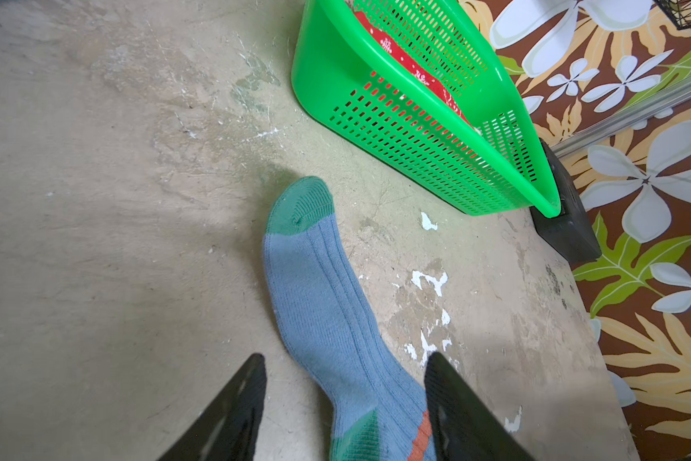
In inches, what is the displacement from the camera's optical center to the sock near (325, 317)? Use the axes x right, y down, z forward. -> (-0.6, 2.3, 6.7)
